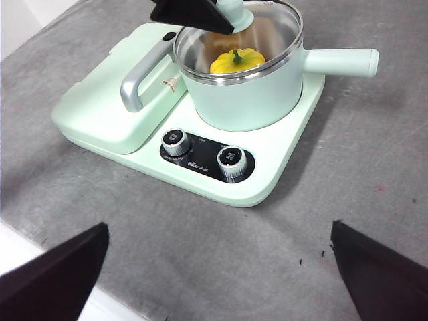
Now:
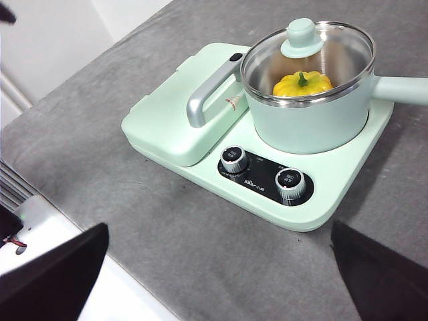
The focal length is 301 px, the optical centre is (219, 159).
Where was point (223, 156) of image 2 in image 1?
[164, 139]
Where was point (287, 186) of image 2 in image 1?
[229, 164]
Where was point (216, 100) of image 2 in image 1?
[152, 83]
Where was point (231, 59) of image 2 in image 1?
[164, 39]
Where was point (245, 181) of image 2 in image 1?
[189, 163]
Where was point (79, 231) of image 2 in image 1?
[15, 234]
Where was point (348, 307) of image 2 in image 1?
[293, 273]
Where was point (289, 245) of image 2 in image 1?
[236, 221]
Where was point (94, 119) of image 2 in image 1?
[23, 112]
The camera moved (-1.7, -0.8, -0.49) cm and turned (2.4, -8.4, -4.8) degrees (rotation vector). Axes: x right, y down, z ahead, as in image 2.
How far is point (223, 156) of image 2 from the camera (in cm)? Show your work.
In image 1: (164, 139)
Lens distortion: small
Corrected for the turn = (164, 139) rotated by (-2.4, 8.4, 4.8) degrees = (210, 149)
Disparity in x = 210 - 223 = -13 px
Pixels from centre = 210 - 219 = -9 px
Depth = (focal length * move right - pixels from centre * move ahead) / disparity = (301 * (-1.7) - (-9) * (-0.49)) / (-13) = (-511.7 - 4.41) / (-13) = -516.11 / (-13) = 39.7 cm
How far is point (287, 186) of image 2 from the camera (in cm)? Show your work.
In image 1: (229, 164)
Lens distortion: small
Corrected for the turn = (229, 164) rotated by (-2.4, 8.4, 4.8) degrees = (273, 180)
Disparity in x = 273 - 287 = -14 px
Pixels from centre = 273 - 219 = 54 px
Depth = (focal length * move right - pixels from centre * move ahead) / disparity = (301 * (-1.7) - 54 * (-0.49)) / (-14) = (-511.7 - (-26.46)) / (-14) = -485.24 / (-14) = 34.7 cm
